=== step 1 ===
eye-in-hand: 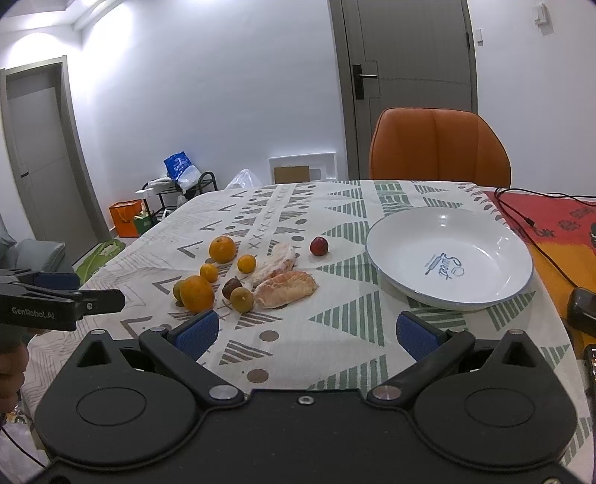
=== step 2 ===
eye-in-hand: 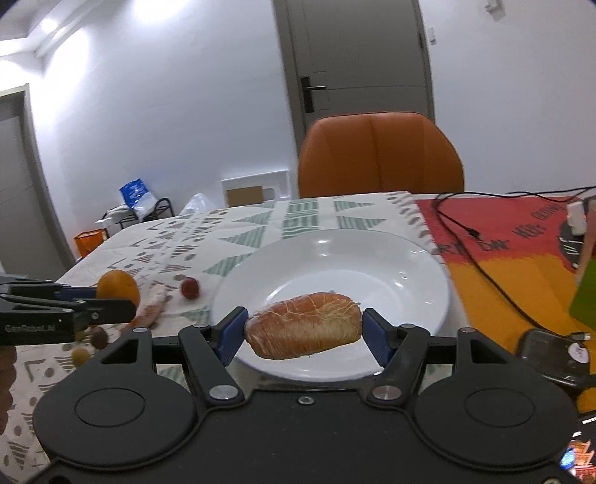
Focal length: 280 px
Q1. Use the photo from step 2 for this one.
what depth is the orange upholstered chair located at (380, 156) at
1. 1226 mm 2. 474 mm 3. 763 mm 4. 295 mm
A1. 3

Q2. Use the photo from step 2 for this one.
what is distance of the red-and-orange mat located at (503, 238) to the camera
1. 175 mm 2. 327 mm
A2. 2

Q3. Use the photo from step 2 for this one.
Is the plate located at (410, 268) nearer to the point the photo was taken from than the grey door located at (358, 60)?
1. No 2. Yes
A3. 2

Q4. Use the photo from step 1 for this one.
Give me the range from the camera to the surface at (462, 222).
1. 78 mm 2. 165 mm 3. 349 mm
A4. 3

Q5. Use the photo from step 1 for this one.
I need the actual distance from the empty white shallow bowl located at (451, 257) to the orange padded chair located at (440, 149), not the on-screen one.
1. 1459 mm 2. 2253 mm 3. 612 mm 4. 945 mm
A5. 3

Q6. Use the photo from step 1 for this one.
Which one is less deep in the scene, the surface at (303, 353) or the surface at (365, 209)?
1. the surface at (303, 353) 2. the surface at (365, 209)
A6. 1

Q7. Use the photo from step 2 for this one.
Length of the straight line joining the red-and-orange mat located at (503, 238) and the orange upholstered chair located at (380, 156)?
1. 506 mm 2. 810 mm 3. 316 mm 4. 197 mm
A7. 1

